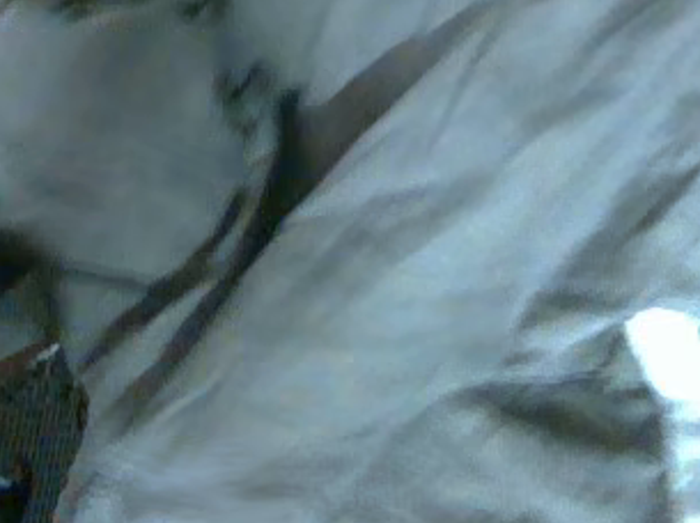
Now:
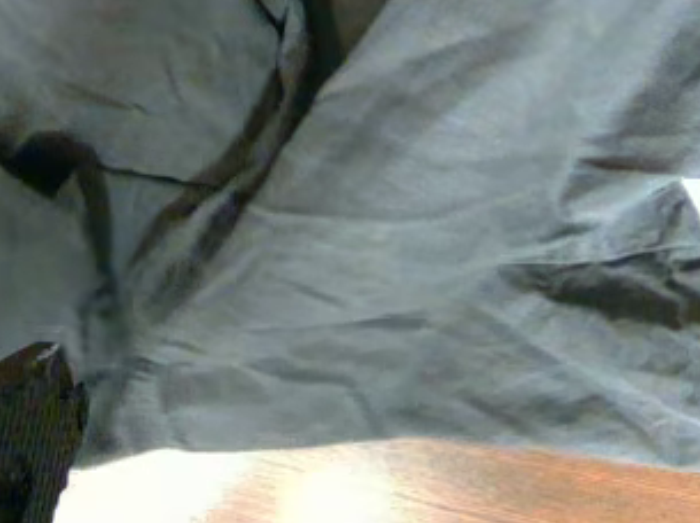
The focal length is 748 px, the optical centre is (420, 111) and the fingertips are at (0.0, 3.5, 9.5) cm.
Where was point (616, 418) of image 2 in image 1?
out of view
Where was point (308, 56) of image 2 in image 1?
[275, 166]
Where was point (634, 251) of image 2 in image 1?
[576, 376]
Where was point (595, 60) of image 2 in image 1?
[553, 208]
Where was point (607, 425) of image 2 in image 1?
out of view
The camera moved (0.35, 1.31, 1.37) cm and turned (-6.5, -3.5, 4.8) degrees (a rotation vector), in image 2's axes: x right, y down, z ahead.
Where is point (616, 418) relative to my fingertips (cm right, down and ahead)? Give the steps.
In image 1: out of view, so can't triangulate
Estimated depth ~ 27.5 cm
Right of the camera = (x - centre x) * depth / focal length = (616 - 420) * 27.5 / 748 = 7.2 cm
Down from the camera = (y - centre y) * depth / focal length = (418 - 111) * 27.5 / 748 = 11.3 cm
Offset = (right, down, depth) - fingertips = (7.2, 11.3, 27.5) - (0.0, 3.5, 9.5) = (7.2, 7.8, 18.0) cm
Between the fingers? no
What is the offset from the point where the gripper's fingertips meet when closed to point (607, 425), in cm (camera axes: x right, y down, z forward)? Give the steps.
In image 1: out of view, so can't triangulate
Estimated depth ~ 27.7 cm
Right of the camera = (x - centre x) * depth / focal length = (607 - 420) * 27.7 / 748 = 6.9 cm
Down from the camera = (y - centre y) * depth / focal length = (425 - 111) * 27.7 / 748 = 11.6 cm
Offset = (right, down, depth) - fingertips = (6.9, 11.6, 27.7) - (0.0, 3.5, 9.5) = (6.9, 8.1, 18.2) cm
Between the fingers? no
